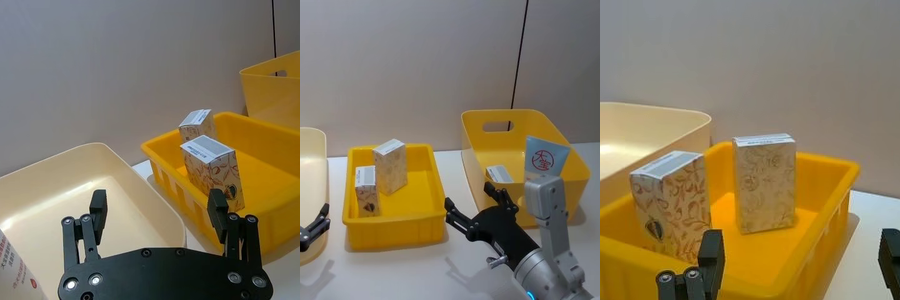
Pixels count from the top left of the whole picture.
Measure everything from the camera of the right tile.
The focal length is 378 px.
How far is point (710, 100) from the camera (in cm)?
57.1
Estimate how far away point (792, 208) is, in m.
0.411
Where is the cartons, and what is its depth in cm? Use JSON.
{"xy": [671, 204], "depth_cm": 31.1}
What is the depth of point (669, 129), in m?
0.604
